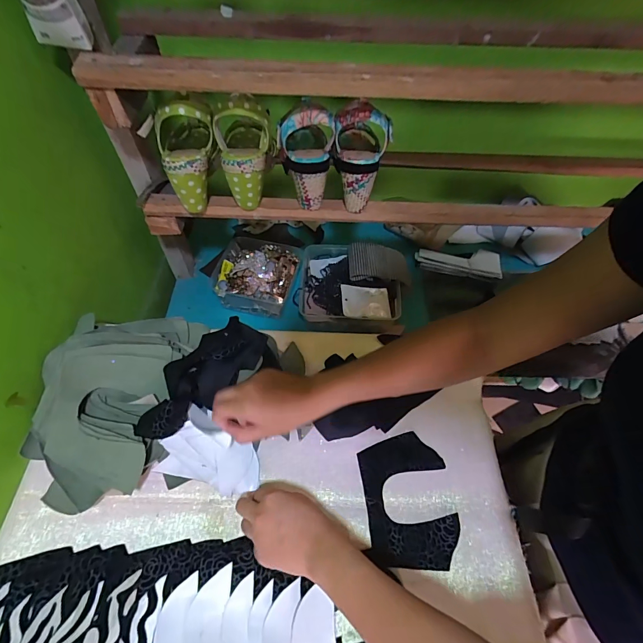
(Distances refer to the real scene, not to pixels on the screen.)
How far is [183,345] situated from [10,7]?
0.424 metres

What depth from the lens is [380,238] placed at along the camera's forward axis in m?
0.907

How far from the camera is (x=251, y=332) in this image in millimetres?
538

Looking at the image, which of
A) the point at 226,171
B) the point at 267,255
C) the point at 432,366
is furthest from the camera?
the point at 267,255

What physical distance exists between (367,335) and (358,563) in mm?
318

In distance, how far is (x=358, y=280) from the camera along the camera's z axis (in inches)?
28.24

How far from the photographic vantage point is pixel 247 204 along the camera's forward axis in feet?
1.836

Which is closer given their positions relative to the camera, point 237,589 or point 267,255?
point 237,589

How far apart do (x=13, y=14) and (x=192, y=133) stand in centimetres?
25.3

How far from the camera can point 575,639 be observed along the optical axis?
1.268ft

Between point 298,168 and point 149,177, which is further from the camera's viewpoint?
point 149,177

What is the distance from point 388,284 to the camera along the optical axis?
2.383ft

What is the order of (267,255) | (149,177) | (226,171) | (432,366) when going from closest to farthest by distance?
1. (432,366)
2. (226,171)
3. (149,177)
4. (267,255)

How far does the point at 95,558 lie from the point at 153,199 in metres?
0.496

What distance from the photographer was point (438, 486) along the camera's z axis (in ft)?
1.523

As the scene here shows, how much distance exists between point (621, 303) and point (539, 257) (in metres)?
0.665

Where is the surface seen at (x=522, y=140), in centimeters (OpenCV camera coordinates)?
(46.7, -42.0, 83.5)

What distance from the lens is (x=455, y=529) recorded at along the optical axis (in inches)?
17.17

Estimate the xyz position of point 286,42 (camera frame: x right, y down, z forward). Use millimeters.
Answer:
(-52, -412, 531)

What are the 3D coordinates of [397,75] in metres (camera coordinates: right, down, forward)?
(0.091, -0.294, 0.429)

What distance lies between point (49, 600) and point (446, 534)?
444 mm

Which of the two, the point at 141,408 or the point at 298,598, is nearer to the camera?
the point at 298,598

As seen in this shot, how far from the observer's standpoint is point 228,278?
28.72 inches
